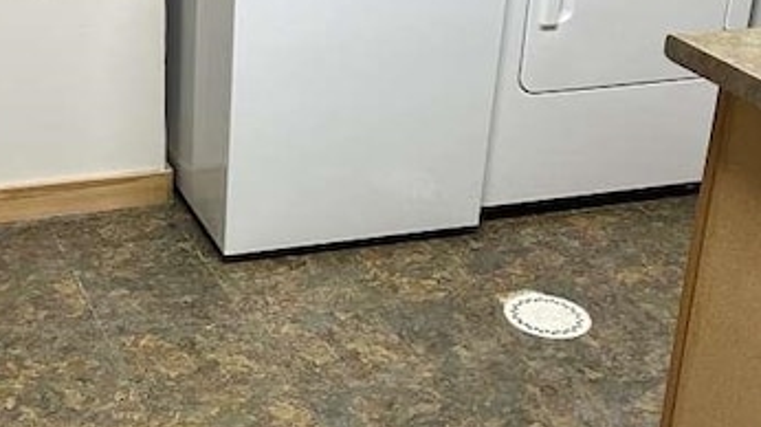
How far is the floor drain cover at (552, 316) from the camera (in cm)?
288.5
